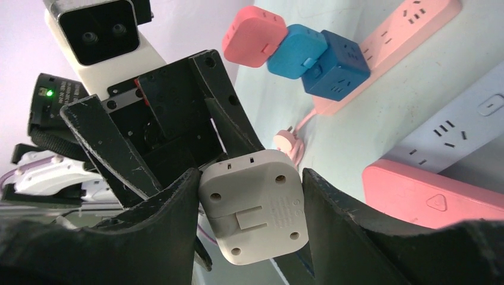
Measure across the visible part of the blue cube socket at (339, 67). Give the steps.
Physical size ~ 7.7 cm
Edges: (326, 98), (351, 41)
Size in the image = sqrt((351 - 326)**2 + (98 - 41)**2) = 62 px
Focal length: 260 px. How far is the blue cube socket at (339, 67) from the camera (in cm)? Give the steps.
Distance = focal length * physical size / size in the image = 260 * 7.7 / 62 = 32.3 cm
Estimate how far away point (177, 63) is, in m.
0.185
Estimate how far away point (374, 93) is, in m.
0.339
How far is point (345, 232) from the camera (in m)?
0.074
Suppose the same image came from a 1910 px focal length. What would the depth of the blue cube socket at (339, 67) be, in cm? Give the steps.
Distance = focal length * physical size / size in the image = 1910 * 7.7 / 62 = 237.2 cm
